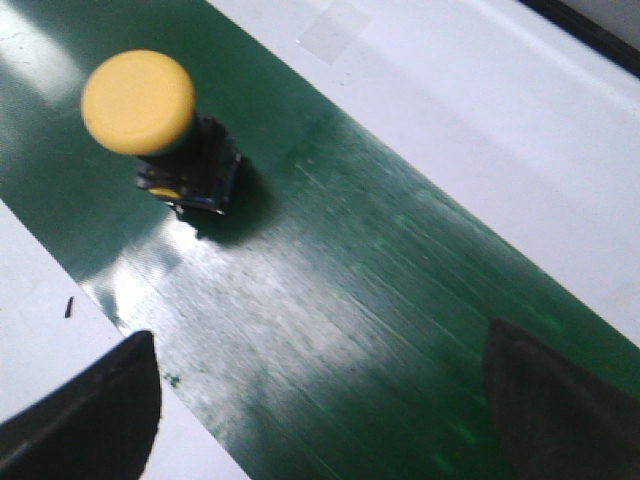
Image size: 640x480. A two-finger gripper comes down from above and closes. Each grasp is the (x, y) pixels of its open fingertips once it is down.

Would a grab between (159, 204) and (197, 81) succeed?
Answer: Yes

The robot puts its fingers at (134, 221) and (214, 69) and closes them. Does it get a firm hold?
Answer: Yes

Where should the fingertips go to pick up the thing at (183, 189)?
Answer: [[100, 186], [230, 93]]

